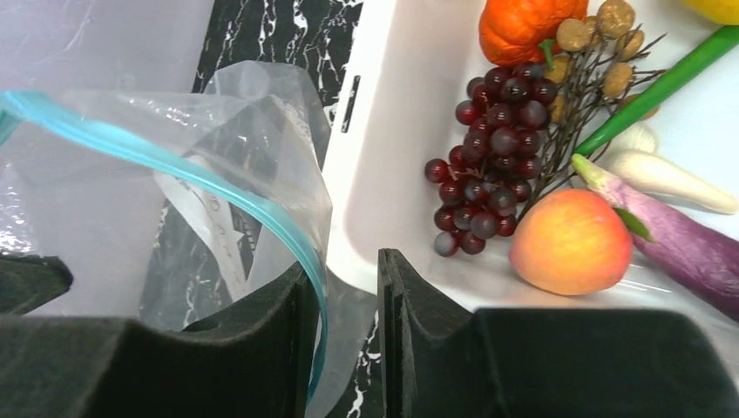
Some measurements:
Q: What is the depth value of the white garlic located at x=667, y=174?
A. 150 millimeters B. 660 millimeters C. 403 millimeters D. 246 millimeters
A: D
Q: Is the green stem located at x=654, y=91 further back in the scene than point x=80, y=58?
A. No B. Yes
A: A
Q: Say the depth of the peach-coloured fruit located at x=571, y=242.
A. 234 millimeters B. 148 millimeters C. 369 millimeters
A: A
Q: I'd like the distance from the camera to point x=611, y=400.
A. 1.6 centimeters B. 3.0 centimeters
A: B
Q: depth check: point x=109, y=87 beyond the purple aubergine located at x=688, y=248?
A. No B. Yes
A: B
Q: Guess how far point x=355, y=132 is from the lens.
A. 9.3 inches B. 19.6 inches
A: A
